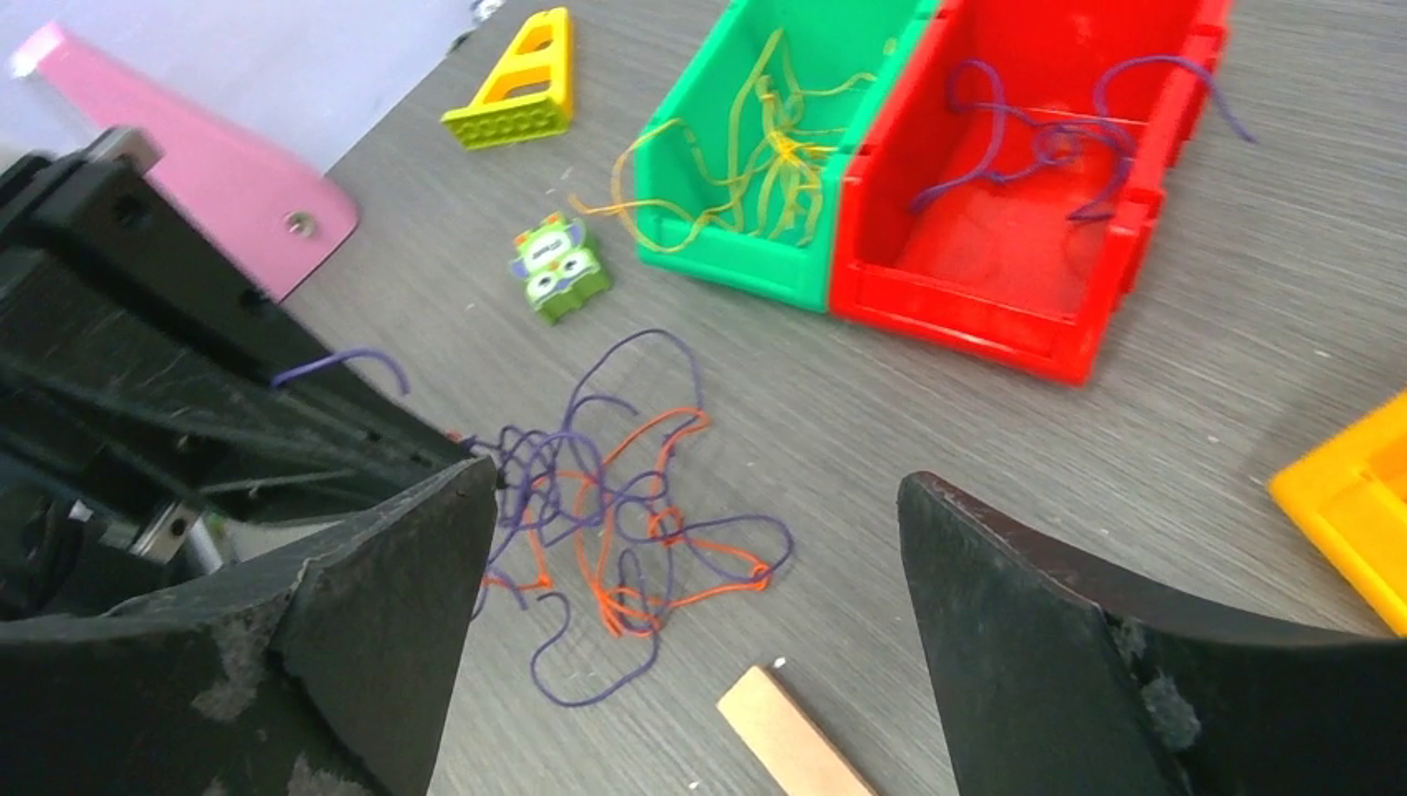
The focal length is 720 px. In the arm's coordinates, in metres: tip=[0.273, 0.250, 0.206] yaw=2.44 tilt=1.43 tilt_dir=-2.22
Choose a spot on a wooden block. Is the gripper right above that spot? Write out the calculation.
Wooden block: pixel (774, 728)
Where the gripper would land: (851, 660)
Error right in the picture ≈ -0.032 m
Error up in the picture ≈ -0.027 m
Picture right, in the arm's axes = (cos(yaw), sin(yaw)) = (cos(2.44), sin(2.44)) = (-0.764, 0.645)
Picture up, in the arm's axes = (-sin(yaw), cos(yaw)) = (-0.645, -0.764)
Move = error right × picture right + error up × picture up = -0.032 × (-0.764, 0.645) + (-0.027) × (-0.645, -0.764) = (0.042, 0.000) m
Goal = tip + move = (0.273, 0.250) + (0.042, 0.000) = (0.315, 0.250) m
Distance to move = √(0.042² + 0.000²) = 0.042 m
Lined up (within 0.02 m)? 0.042 ≥ 0.02, so no
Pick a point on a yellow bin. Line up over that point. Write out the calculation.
Yellow bin: pixel (1341, 490)
Where the gripper would land: (851, 660)
Error right in the picture ≈ 0.174 m
Error up in the picture ≈ 0.034 m
Picture right, in the arm's axes = (cos(yaw), sin(yaw)) = (cos(2.44), sin(2.44)) = (-0.764, 0.645)
Picture up, in the arm's axes = (-sin(yaw), cos(yaw)) = (-0.645, -0.764)
Move = error right × picture right + error up × picture up = 0.174 × (-0.764, 0.645) + 0.034 × (-0.645, -0.764) = (-0.155, 0.086) m
Goal = tip + move = (0.273, 0.250) + (-0.155, 0.086) = (0.118, 0.336) m
Distance to move = √((-0.155)² + 0.086²) = 0.177 m
Lined up before moving (within 0.02 m)? 0.177 ≥ 0.02, so no
